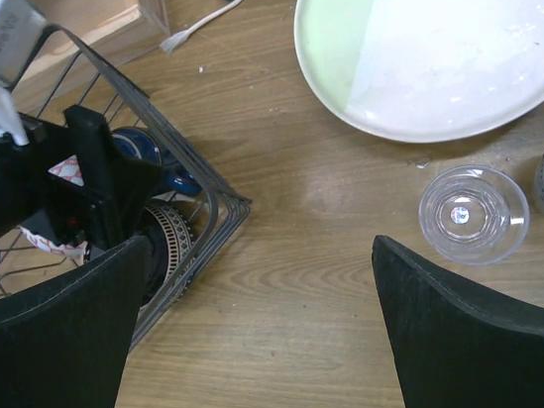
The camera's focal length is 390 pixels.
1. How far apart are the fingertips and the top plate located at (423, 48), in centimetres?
About 21.5 centimeters.
